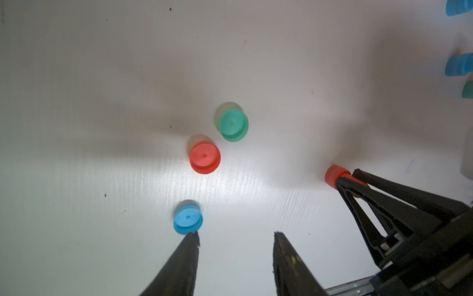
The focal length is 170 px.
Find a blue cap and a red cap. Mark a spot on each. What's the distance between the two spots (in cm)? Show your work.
Blue cap: pixel (188, 220), depth: about 15.5 cm
Red cap: pixel (204, 157), depth: about 14.4 cm
Offset in the image plane: about 5.9 cm
Depth offset = 15.5 - 14.4 = 1.1 cm
Straight-line distance = sqrt(offset in the image plane^2 + depth offset^2) = sqrt(5.9^2 + 1.1^2) = 6.0 cm
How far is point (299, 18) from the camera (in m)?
0.143
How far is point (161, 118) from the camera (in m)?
0.127
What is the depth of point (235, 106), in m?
0.145
